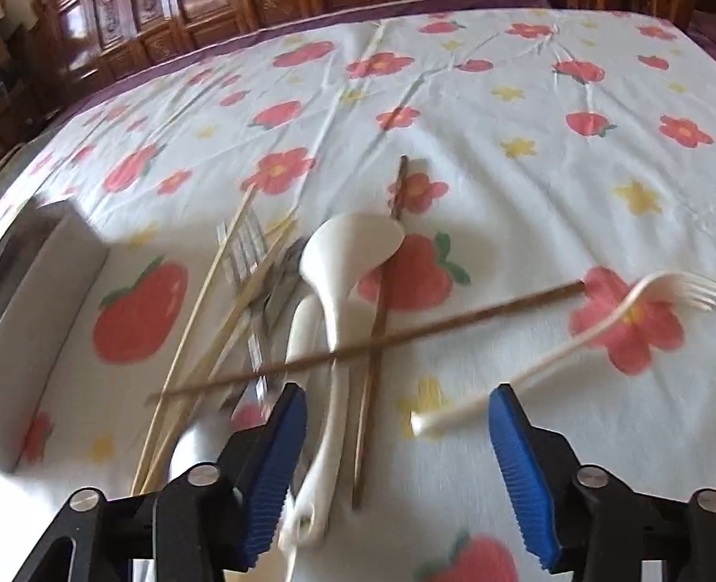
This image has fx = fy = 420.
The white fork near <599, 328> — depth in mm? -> 150
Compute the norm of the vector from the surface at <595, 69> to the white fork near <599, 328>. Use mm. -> 281
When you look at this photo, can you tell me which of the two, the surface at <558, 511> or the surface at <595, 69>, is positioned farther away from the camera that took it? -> surface at <595, 69>
